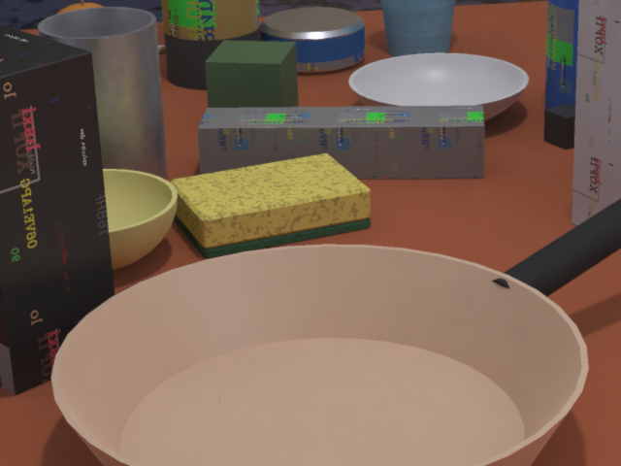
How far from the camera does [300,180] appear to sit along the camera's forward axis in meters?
0.95

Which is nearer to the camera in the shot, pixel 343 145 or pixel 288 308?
pixel 288 308

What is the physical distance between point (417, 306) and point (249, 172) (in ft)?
0.68

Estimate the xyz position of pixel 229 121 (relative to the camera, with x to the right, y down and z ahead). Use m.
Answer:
(-0.053, -0.073, 1.018)

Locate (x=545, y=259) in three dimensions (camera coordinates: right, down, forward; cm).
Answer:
(11.8, 1.3, 77.4)

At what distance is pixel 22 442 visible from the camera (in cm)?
72.3

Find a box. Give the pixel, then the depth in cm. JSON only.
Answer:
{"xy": [349, 139], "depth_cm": 100.5}

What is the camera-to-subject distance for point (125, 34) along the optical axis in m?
0.96

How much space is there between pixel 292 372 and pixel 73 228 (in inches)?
5.09

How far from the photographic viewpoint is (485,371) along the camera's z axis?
29.82 inches

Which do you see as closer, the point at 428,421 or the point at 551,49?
the point at 428,421

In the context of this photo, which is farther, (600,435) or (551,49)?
(551,49)

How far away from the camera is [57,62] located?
72.8cm

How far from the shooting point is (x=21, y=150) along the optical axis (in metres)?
0.73

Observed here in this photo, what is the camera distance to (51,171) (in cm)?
74.3

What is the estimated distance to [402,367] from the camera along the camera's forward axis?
0.77 meters

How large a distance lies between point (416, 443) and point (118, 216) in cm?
31.1

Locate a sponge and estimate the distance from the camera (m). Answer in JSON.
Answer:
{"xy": [270, 205], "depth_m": 0.911}

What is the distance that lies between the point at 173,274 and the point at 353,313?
9.6 centimetres
